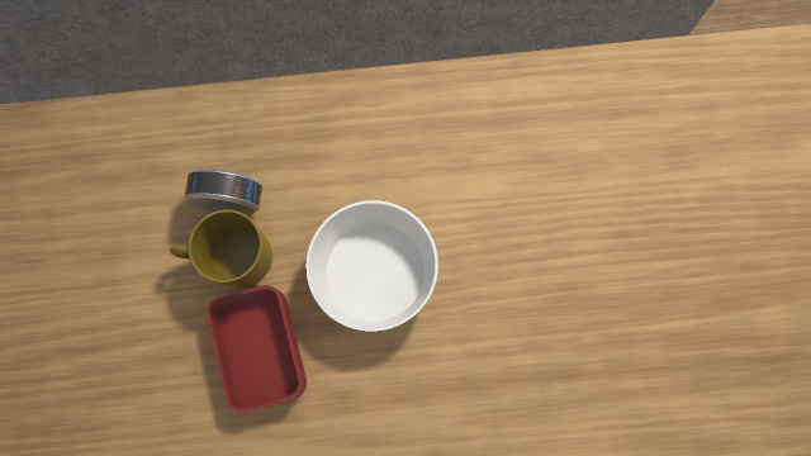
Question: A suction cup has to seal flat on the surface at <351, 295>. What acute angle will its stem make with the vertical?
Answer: around 0 deg

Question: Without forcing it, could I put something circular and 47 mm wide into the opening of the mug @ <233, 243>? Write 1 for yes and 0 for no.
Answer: 1

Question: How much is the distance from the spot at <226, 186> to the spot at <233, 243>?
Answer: around 94 mm

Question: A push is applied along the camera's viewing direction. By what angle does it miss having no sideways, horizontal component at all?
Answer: around 12 deg

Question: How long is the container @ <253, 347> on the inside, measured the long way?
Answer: around 125 mm

